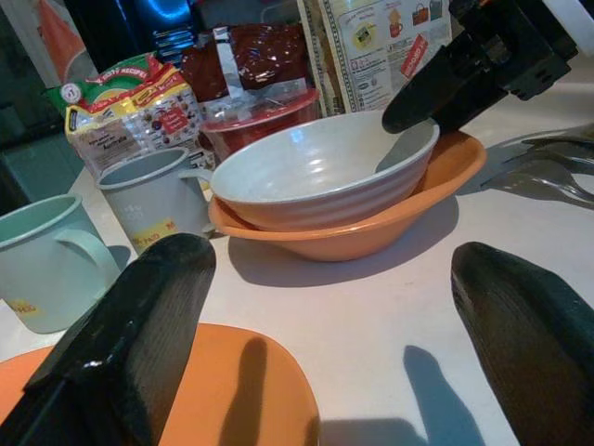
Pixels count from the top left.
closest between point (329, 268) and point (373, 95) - Point (329, 268)
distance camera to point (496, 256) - 8.6 centimeters
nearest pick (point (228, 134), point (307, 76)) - Point (228, 134)
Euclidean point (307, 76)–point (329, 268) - 27.6 centimeters
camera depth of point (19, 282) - 25.7 centimeters
